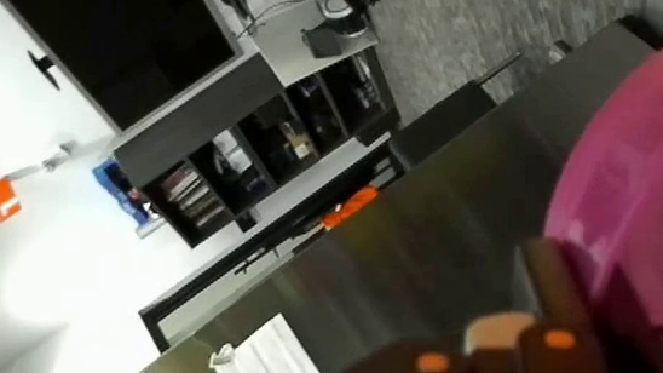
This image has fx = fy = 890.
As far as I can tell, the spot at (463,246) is 7.6 feet from the camera.
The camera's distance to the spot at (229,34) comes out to 16.2 feet.
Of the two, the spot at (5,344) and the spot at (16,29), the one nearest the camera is the spot at (16,29).
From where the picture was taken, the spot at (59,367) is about 20.4 feet away.
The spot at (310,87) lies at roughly 16.7 feet from the camera.
